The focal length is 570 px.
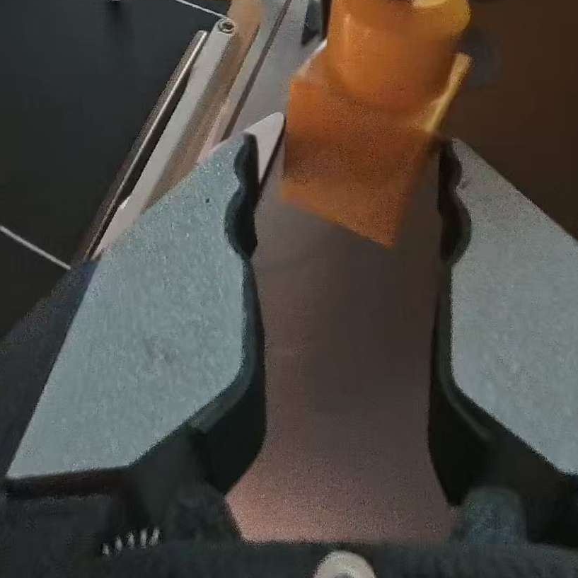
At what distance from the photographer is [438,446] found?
7.9 cm

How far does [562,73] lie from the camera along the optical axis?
0.747 ft

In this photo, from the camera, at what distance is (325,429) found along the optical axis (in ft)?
0.874

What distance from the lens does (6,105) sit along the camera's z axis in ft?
1.201

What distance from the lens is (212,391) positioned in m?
0.076

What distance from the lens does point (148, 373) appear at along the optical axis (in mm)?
79

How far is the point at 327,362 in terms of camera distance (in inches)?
11.21

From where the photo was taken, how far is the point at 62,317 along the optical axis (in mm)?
88
